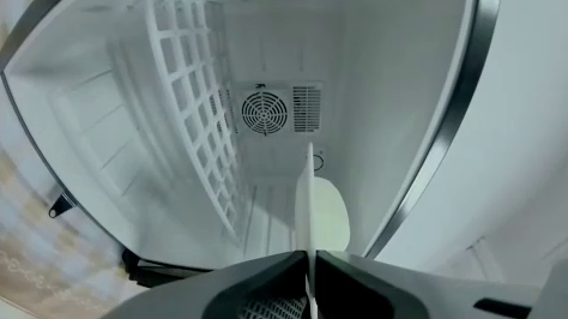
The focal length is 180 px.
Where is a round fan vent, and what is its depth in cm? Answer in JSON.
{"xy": [264, 110], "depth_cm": 29.9}
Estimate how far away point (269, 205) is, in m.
0.363
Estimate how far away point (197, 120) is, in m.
0.166
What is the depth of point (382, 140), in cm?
18.0
